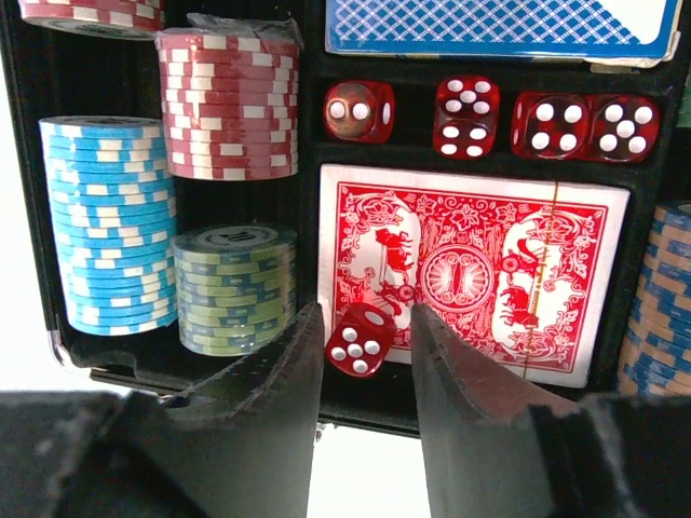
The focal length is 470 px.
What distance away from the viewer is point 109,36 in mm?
154

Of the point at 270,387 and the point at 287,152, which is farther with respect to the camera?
the point at 287,152

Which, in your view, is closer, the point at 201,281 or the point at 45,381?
the point at 201,281

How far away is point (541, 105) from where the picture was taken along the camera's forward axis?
123 millimetres

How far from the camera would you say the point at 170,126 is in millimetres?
133

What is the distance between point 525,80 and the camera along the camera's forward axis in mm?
131

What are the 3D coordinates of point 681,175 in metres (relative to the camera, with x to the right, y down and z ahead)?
(0.100, -0.025, 0.133)

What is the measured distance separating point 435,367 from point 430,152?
0.07m

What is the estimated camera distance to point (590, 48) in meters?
0.12

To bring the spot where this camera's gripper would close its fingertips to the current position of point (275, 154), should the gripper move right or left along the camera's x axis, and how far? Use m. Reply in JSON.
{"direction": "left", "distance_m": 0.026}

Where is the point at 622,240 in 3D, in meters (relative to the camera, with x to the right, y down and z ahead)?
(0.080, -0.006, 0.131)

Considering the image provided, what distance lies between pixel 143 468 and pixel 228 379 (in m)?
0.05

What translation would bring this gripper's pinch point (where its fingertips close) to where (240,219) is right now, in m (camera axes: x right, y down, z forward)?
(-0.045, -0.033, 0.026)

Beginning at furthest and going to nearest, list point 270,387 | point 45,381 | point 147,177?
1. point 45,381
2. point 147,177
3. point 270,387

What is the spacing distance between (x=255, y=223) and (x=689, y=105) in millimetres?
137

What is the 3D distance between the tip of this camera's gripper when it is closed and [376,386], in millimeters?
25

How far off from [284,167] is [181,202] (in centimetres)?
4.5

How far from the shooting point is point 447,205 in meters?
0.14

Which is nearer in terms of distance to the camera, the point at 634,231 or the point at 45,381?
the point at 634,231

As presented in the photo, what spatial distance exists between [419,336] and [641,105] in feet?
0.28

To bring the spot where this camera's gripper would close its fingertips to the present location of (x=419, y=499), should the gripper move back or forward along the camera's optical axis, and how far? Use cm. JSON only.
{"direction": "forward", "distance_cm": 6.2}

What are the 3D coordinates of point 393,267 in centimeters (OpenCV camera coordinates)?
(1.5, 0.3, 14.9)

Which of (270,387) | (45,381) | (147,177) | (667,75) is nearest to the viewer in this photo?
(270,387)

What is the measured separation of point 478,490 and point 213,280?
104 millimetres

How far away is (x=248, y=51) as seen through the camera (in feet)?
0.40

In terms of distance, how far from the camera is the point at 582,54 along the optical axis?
0.387ft

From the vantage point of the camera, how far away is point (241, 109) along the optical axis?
0.13m
